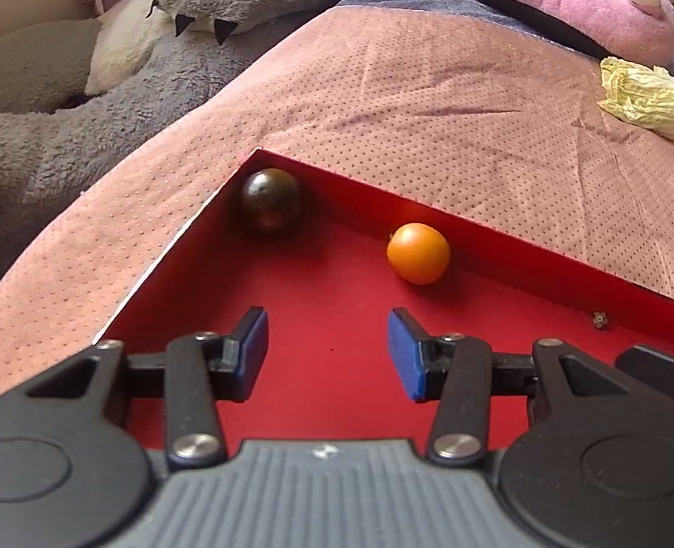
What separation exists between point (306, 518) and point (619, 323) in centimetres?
26.4

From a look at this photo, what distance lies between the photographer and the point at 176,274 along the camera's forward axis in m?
0.201

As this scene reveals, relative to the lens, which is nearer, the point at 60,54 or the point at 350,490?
the point at 350,490

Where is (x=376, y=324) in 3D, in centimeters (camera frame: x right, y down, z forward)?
(1.9, 2.5, 22.3)

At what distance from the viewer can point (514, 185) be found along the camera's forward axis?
1.018 ft

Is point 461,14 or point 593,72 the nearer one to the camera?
point 593,72

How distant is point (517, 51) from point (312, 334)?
16.43 inches

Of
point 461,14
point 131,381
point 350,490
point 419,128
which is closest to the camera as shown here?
point 350,490

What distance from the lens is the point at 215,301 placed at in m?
0.214

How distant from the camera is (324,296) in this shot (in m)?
0.228

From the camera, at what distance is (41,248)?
0.226 m

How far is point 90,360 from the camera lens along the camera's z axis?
0.090m

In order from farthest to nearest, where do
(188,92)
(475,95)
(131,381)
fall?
(188,92), (475,95), (131,381)

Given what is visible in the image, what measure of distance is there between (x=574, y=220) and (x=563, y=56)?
0.303 m

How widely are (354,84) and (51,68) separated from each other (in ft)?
2.296

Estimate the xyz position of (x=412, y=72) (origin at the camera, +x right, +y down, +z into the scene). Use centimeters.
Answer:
(6.9, -18.0, 36.7)

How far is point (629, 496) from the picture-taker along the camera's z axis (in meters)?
0.047

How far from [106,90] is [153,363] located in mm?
812

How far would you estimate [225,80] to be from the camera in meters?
0.670

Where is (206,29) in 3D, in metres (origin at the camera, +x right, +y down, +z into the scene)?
(-0.226, -0.413, 0.654)

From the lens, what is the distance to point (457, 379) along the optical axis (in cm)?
8.7

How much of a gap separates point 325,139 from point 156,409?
0.209 metres

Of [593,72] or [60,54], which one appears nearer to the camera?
[593,72]
